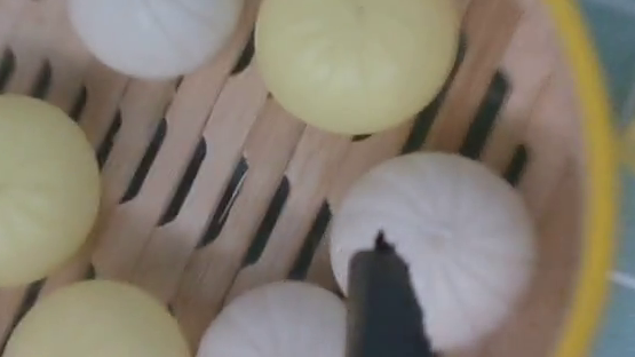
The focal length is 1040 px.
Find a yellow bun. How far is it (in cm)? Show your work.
Position in the image: (359, 17)
Opposite edges: (256, 24), (457, 46)
Apparent size = √((457 − 256)² + (46 − 24)²) = 202 px
Physical size ≈ 5.5 cm
Distance = focal length × physical size / apparent size = 1040 × 5.5 / 202 = 28.3 cm
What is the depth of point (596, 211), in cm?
25.2
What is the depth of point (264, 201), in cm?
30.8
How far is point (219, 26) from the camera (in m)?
0.30
